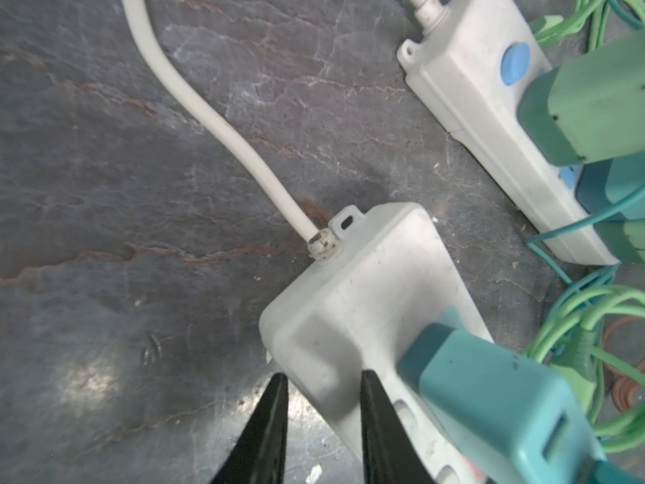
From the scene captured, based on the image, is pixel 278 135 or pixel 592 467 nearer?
pixel 592 467

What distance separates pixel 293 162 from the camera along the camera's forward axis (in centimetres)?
11.6

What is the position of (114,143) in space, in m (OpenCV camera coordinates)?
(-0.071, -0.031, 0.091)

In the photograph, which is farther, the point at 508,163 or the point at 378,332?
the point at 508,163

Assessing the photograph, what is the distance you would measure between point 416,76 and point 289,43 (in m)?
0.063

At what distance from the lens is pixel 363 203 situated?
13.2 cm

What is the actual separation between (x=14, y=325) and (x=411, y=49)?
18.7 cm

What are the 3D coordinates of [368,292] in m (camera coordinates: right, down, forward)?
(0.017, 0.017, 0.099)

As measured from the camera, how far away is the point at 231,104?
0.105m

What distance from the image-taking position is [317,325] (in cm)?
9.1

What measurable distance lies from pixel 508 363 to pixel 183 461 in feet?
0.389

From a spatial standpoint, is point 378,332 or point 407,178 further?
point 407,178

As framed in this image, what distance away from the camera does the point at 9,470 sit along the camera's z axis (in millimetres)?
85

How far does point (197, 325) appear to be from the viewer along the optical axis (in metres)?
0.104

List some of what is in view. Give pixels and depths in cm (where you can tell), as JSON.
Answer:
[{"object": "teal charger", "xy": [495, 403], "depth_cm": 7.4}, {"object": "white cord", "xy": [215, 117]}]

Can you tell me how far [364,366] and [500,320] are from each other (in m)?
0.127

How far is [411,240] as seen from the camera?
0.106m

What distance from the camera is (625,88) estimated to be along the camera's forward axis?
0.319 ft
